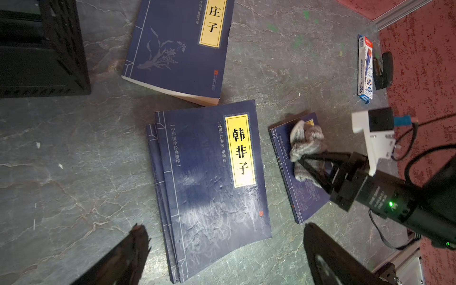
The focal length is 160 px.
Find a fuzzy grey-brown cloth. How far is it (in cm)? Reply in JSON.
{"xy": [307, 141], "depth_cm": 30.2}
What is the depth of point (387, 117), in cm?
22.7
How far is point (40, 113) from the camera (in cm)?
17.4
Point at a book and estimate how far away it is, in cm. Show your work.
Location: (176, 55)
Edge pixels: (131, 39), (226, 54)
Span in the image = sqrt((226 - 131)^2 + (54 - 39)^2) = 96 px
Physical span ≈ 13.0 cm
Depth = focal length * physical span / span in the image = 160 * 13.0 / 96 = 21.7 cm
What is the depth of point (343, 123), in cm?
42.6
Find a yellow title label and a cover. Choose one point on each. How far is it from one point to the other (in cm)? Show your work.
Yellow title label: pixel (239, 144), depth ≈ 21.4 cm
Cover: pixel (209, 138), depth ≈ 20.9 cm
Difference across the image ≈ 4.0 cm
Depth difference = 21.4 - 20.9 = 0.5 cm
Straight-line distance = sqrt(difference across the image^2 + depth difference^2) = sqrt(4.0^2 + 0.5^2) = 4.0 cm
